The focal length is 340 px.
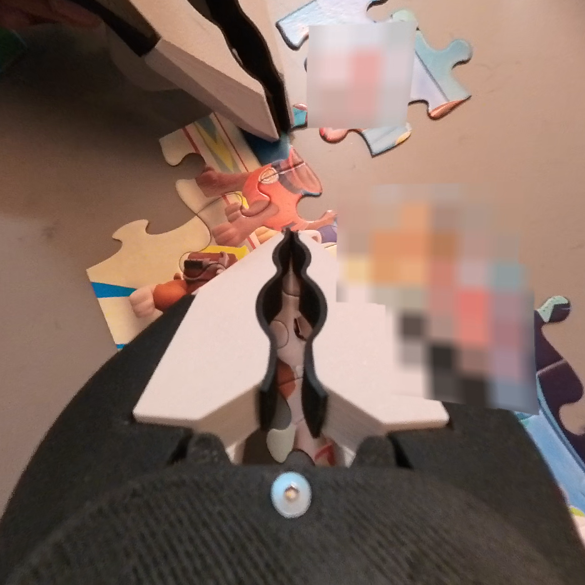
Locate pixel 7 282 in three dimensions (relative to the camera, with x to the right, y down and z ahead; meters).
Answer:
(-0.137, -0.006, 0.160)

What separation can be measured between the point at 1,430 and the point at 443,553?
187mm

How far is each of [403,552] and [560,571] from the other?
22mm

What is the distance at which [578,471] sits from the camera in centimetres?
14.6

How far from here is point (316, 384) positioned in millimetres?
73

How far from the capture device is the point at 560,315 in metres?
0.149

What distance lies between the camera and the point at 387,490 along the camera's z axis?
0.053 meters

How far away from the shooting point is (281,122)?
0.153 meters

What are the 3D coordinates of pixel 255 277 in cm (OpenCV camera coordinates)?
(-1.1, -0.5, 10.2)

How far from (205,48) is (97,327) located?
0.416ft

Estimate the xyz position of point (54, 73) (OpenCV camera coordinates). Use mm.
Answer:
(-125, -116, 165)

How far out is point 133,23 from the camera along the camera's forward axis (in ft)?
0.313

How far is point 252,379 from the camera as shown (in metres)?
0.073

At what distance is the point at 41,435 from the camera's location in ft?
0.511

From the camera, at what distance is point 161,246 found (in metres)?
0.158

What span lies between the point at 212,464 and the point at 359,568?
0.026 metres

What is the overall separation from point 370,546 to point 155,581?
0.090 feet
